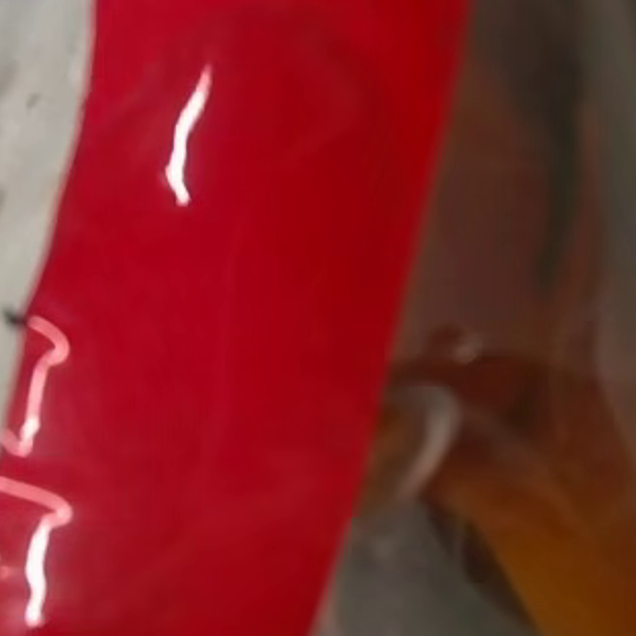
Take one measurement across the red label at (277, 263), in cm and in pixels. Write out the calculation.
Real size ≈ 5.9 cm
Edge pixels: (56, 221), (402, 287)
Size in pixels = √((402 - 56)² + (287 - 221)²) = 352 px
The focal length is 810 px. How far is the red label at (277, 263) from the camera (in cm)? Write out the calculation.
Depth = focal length · real size / size in pixels = 810 · 5.9 / 352 = 13.6 cm
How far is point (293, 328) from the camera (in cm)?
12.8
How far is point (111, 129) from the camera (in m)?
0.13
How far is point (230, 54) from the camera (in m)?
0.13
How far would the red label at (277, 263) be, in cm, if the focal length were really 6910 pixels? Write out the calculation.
Depth = focal length · real size / size in pixels = 6910 · 5.9 / 352 = 115.8 cm
